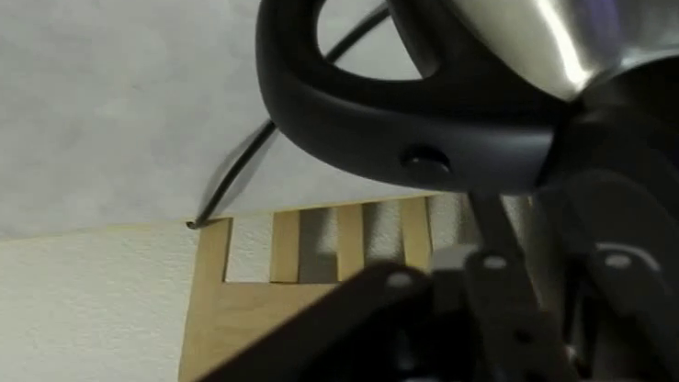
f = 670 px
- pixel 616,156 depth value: 19.4cm
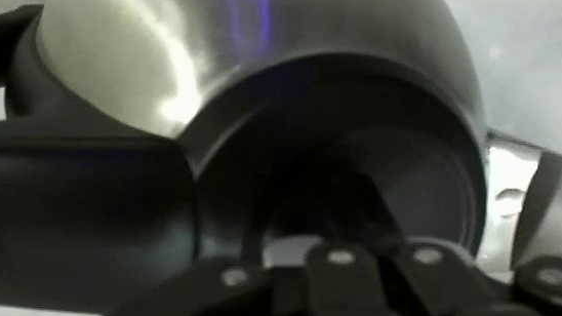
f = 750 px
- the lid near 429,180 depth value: 17.5cm
